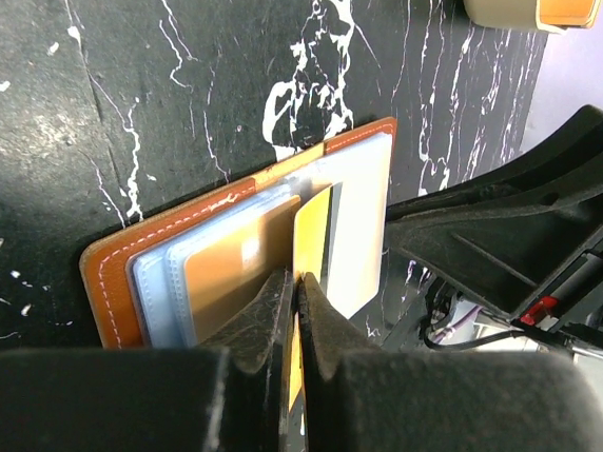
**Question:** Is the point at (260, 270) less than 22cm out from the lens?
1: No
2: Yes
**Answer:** 2

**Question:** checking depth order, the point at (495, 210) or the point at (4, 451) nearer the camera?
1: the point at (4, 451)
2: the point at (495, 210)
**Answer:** 1

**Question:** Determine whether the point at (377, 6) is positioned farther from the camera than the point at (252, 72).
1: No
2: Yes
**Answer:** 2

